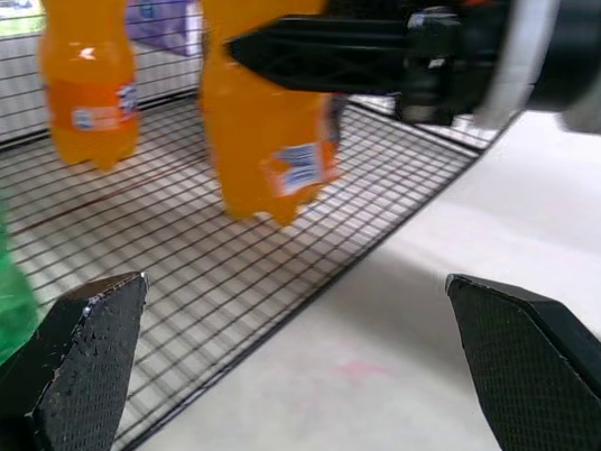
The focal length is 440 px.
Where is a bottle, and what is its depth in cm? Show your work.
Position in the image: (84, 48)
Edge pixels: (44, 78), (134, 71)
Apparent size = sqrt((134 - 44)^2 + (78 - 71)^2) = 90 px
Real size ≈ 5.5 cm
Depth = focal length * real size / apparent size = 440 * 5.5 / 90 = 26.9 cm
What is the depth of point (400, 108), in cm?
17.2
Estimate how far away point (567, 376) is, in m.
0.063
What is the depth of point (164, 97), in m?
0.424
